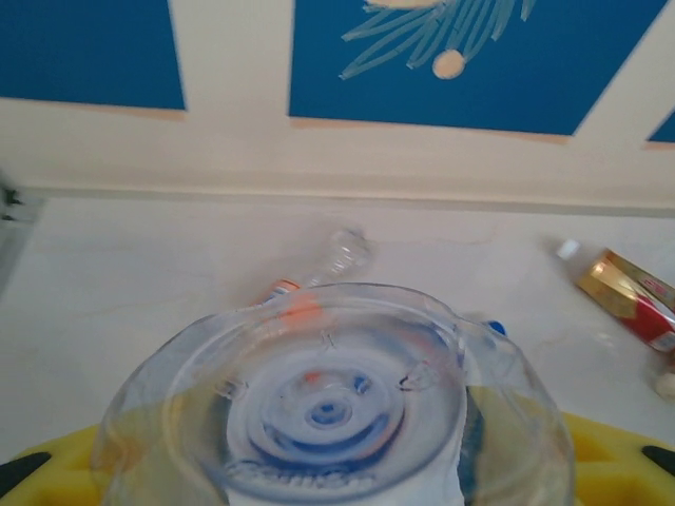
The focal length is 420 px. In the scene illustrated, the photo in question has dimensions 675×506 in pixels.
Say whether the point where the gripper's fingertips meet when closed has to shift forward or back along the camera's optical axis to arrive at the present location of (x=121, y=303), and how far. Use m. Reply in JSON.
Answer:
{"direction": "forward", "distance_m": 0.387}

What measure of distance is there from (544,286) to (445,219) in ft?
0.558

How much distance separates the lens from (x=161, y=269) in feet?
1.691

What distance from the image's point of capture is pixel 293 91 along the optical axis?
50.5cm

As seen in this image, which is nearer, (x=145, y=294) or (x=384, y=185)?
(x=145, y=294)

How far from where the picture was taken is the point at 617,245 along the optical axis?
661mm

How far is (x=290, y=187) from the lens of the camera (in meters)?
0.629

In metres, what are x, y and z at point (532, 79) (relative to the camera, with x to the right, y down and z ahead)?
(0.246, -0.219, 0.521)

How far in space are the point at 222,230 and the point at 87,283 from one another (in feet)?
0.568

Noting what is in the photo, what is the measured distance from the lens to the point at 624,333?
1.820 ft

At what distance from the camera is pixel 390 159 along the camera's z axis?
0.604m

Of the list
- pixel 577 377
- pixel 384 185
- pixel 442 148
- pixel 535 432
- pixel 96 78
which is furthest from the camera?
pixel 384 185

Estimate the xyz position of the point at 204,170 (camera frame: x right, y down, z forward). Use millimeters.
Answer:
(-190, -117, 587)

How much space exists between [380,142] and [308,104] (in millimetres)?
117

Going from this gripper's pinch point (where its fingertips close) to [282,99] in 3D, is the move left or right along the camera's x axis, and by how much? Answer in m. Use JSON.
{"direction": "left", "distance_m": 0.071}

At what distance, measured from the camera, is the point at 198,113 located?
20.31 inches

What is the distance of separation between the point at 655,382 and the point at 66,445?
644mm

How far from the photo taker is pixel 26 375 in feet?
1.368

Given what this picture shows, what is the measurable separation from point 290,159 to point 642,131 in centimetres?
52.1

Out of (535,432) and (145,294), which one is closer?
(535,432)

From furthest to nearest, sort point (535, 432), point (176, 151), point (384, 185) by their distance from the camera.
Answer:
point (384, 185), point (176, 151), point (535, 432)

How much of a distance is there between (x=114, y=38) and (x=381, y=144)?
341 mm

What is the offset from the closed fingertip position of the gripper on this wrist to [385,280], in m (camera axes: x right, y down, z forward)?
(0.061, 0.003, 0.459)

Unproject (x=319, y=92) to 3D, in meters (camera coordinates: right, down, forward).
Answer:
(-0.023, -0.197, 0.509)

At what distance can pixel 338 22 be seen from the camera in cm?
44.5

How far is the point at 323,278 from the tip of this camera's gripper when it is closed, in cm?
40.5

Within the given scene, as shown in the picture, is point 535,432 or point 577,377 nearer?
point 535,432
